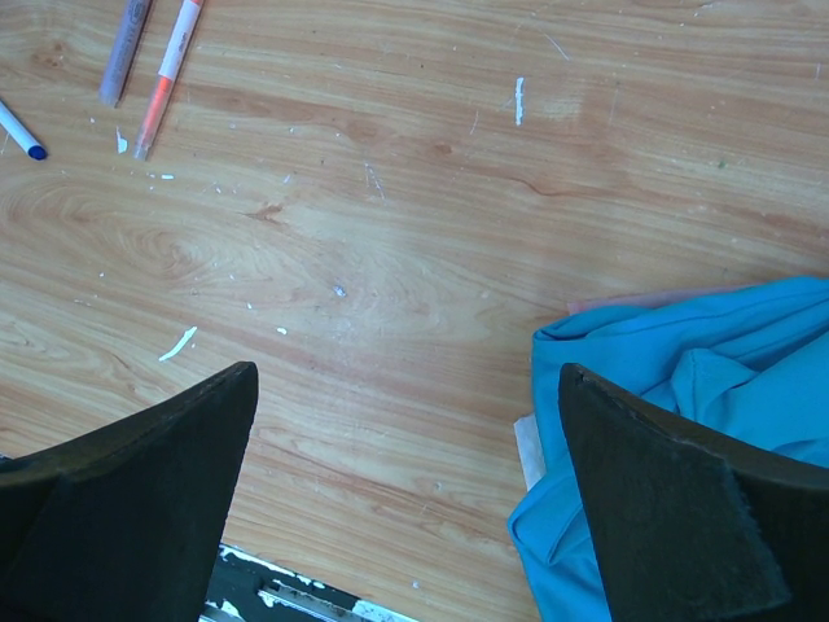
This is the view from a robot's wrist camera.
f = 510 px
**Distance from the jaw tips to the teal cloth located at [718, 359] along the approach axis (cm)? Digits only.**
4

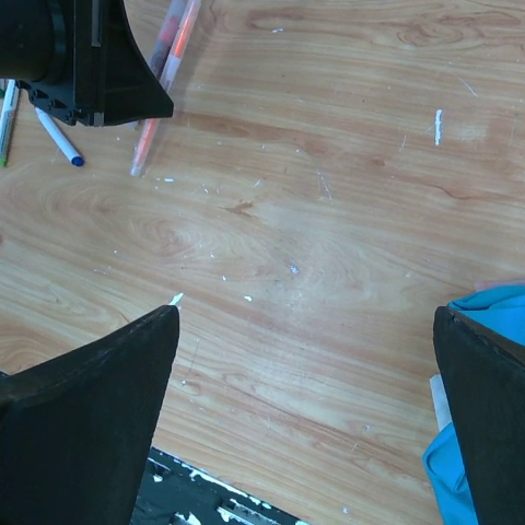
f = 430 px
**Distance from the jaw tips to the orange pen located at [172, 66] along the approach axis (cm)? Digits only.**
28

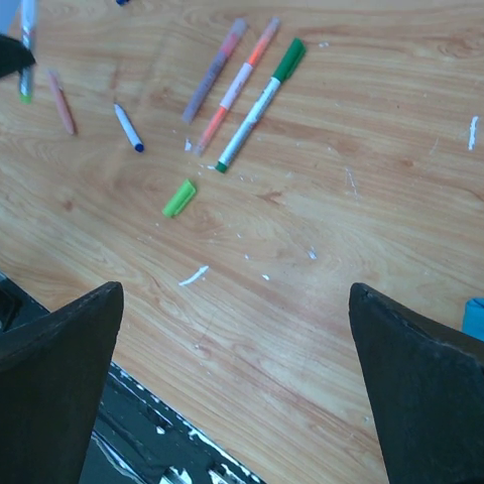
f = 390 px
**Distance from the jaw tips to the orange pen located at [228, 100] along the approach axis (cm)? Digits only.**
27

